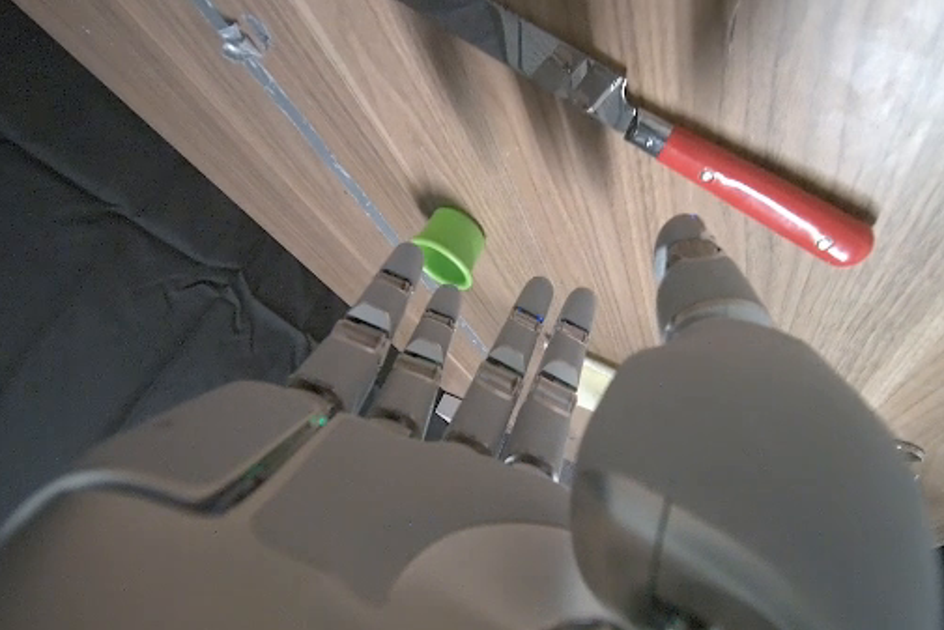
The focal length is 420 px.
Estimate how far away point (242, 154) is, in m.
0.370
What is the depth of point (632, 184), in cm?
20.0
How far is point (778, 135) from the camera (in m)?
0.151
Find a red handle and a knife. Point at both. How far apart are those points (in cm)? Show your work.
Red handle: pixel (791, 210), depth ≈ 16.2 cm
Knife: pixel (567, 73), depth ≈ 16.6 cm
Difference across the image ≈ 10.1 cm
Depth difference = 16.6 - 16.2 = 0.4 cm
Distance = √(difference across the image² + depth difference²) = √(10.1² + 0.4²) = 10.1 cm
